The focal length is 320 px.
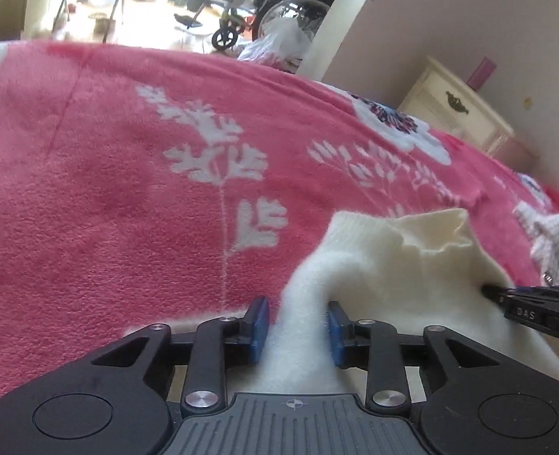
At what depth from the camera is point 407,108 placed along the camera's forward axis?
1.322m

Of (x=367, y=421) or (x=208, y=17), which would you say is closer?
(x=367, y=421)

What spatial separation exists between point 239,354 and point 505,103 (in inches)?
67.46

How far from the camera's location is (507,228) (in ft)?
1.299

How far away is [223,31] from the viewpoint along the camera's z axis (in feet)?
5.190

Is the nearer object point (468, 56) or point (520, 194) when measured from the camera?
point (520, 194)

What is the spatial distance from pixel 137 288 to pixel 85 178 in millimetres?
80

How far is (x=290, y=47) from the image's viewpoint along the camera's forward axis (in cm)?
140.9

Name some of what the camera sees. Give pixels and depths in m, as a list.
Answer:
- pink floral blanket (126,175): 0.181 m
- cream knit garment (404,268): 0.196 m

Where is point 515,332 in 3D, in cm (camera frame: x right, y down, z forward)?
(20.2, 9.0, 20.6)

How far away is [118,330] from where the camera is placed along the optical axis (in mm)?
127

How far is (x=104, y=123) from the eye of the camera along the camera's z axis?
0.651ft

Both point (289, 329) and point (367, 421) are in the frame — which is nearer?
point (367, 421)

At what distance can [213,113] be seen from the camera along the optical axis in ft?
0.829

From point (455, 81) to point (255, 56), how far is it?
938 mm

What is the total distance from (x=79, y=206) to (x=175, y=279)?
0.072 metres

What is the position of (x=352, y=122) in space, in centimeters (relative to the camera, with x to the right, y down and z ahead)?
(8.4, -12.3, 34.9)

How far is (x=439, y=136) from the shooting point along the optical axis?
1.614 ft
